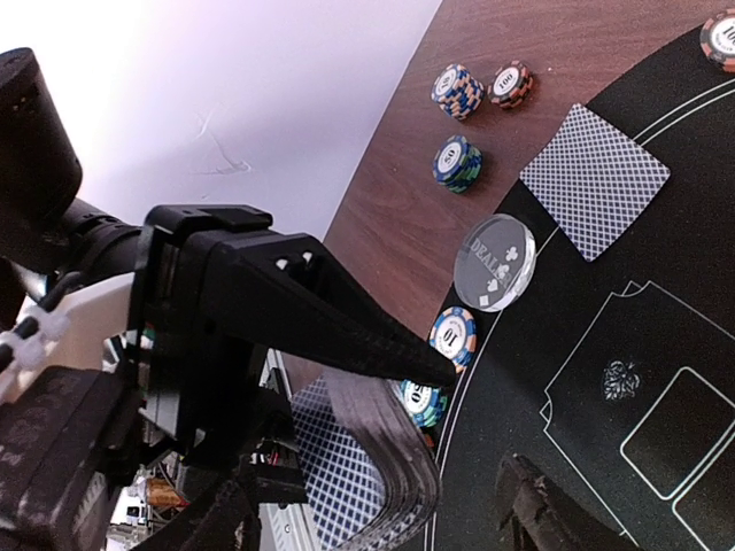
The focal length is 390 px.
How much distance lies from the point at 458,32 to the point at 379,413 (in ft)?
1.39

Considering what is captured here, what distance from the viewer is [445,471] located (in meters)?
0.21

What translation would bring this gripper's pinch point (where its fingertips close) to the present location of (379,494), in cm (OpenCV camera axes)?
(0.0, 0.0, -0.7)

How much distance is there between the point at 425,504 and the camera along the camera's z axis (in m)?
0.09

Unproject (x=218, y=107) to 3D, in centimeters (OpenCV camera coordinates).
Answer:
(-21.1, -22.5, 47.2)

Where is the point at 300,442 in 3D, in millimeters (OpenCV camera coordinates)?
(-26, 62, 131)

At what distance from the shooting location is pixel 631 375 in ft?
0.45

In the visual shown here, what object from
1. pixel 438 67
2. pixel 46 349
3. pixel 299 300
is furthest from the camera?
pixel 438 67

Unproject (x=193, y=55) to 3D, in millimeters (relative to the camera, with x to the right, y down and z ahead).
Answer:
(-242, -292, 431)

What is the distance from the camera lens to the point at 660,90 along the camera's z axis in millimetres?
152

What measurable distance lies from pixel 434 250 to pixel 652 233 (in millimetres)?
172

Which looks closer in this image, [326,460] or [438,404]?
[326,460]

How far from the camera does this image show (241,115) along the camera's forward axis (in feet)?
1.59

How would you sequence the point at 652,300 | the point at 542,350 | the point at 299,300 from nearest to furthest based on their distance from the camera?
the point at 299,300
the point at 652,300
the point at 542,350

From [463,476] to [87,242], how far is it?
221 millimetres

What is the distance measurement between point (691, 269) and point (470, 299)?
13.2 centimetres

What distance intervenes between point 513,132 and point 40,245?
0.940ft

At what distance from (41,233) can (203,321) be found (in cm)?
8.1

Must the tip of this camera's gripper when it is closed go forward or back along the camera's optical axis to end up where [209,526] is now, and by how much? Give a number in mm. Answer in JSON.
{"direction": "back", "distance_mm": 31}

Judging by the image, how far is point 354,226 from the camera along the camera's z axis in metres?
0.45

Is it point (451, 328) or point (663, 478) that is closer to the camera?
point (663, 478)

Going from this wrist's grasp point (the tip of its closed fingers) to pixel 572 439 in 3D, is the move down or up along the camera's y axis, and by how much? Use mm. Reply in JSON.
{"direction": "down", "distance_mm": 22}

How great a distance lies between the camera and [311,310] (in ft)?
0.33

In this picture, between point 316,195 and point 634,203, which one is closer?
point 634,203

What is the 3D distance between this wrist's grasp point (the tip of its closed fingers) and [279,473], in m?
0.05

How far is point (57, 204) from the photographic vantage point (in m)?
0.11

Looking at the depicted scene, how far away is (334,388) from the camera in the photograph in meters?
0.10
